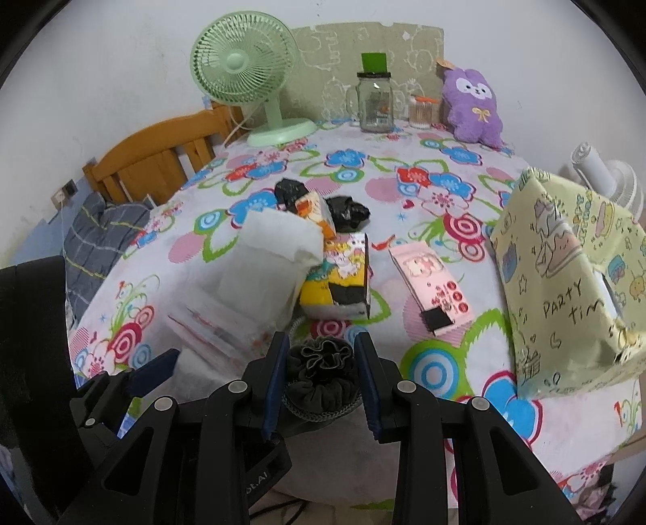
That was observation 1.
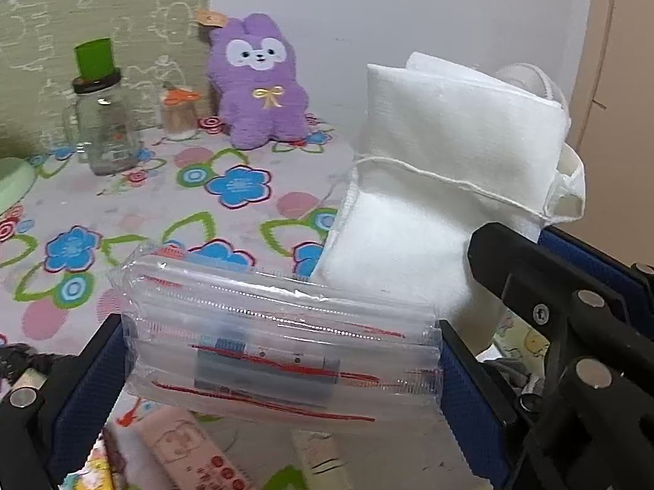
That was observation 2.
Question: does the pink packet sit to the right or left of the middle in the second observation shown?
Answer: left

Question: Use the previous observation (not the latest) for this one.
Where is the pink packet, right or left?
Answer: right

